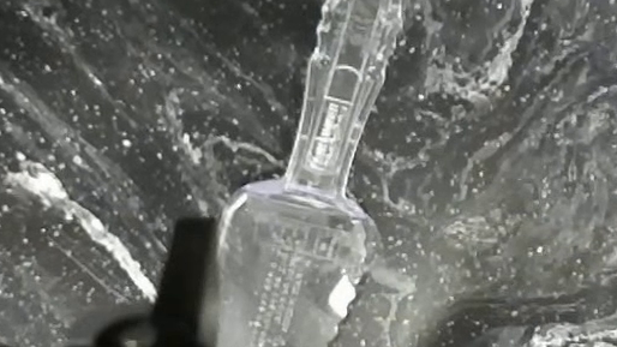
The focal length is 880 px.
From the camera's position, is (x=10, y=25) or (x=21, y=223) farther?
(x=21, y=223)

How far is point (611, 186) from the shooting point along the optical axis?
31.4 cm

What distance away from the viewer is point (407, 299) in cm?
34.4

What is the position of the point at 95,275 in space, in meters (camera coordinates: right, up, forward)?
(-0.085, -0.040, 0.348)

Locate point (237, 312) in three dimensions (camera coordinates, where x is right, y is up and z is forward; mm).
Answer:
(-29, -55, 351)

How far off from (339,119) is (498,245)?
7.9 cm

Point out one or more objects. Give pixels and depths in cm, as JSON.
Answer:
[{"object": "cake slicer", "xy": [330, 133], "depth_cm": 30.9}, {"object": "counter", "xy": [568, 113], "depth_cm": 30.2}]

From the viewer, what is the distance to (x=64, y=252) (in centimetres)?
34.4

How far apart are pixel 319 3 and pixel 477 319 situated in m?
0.14

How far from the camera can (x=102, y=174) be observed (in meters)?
0.33

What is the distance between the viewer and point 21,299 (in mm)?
356

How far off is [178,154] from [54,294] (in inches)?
3.39

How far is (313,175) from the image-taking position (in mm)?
318

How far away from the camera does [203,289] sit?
13.0cm

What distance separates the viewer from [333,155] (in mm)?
314

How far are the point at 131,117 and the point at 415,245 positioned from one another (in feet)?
0.38

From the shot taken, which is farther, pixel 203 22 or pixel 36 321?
pixel 36 321
